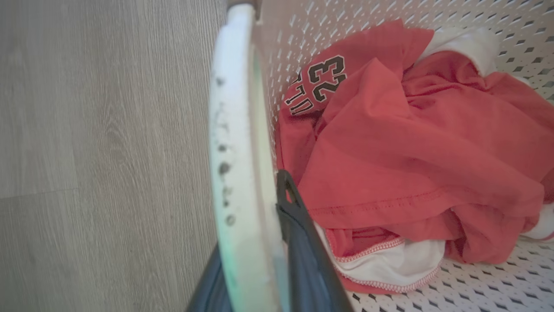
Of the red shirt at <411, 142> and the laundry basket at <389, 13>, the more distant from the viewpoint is the laundry basket.
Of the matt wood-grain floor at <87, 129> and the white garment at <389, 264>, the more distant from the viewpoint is the matt wood-grain floor.
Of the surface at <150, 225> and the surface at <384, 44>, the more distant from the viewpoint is the surface at <150, 225>.
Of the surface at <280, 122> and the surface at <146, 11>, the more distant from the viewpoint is the surface at <146, 11>.
